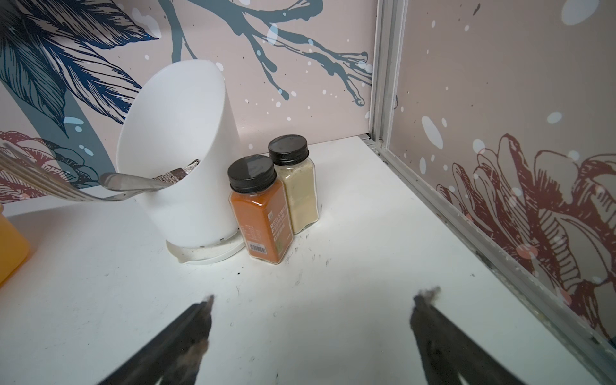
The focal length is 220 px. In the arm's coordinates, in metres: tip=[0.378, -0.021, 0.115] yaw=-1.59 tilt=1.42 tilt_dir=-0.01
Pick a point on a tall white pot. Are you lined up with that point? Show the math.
Tall white pot: at (179, 150)
Going straight down, the gripper lands: below the picture
Offset right in the picture ≈ -0.162 m
Offset up in the picture ≈ 0.195 m
Picture right, in the arm's axes = (cos(yaw), sin(yaw)) = (cos(-1.59), sin(-1.59)) = (-0.019, -1.000)
Picture up, in the arm's axes = (-sin(yaw), cos(yaw)) = (1.000, -0.019)
Move = offset right * picture right + offset up * picture up = -0.162 * (-0.019, -1.000) + 0.195 * (1.000, -0.019) = (0.198, 0.158) m
Target = tip + move = (0.378, -0.021) + (0.198, 0.158) = (0.576, 0.137) m
Length of the move = sqrt(0.198^2 + 0.158^2) = 0.253 m
Lined up (within 0.02 m)? 0.253 >= 0.02, so no
